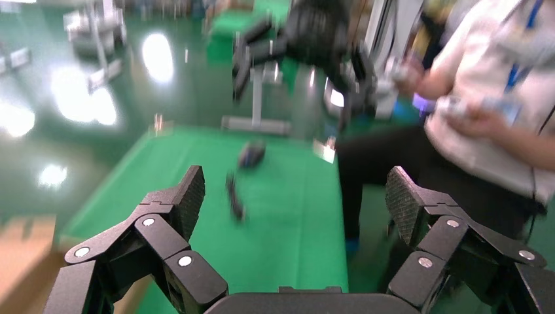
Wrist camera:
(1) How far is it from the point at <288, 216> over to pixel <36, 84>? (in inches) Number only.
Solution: 99.5
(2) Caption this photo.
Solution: Robot gripper over a green work surface
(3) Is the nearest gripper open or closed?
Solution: The nearest gripper is open, with its two fingers wide apart.
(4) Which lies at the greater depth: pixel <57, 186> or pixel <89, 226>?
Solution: pixel <57, 186>
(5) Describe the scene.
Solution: A black two-fingered gripper is in the foreground, above a green surface with a couple of small dark objects on it. Another dark gripper hangs beyond it, and a person in a light top and dark trousers sits on the right. The shiny green floor reflects bright lights, and the background is blurry.
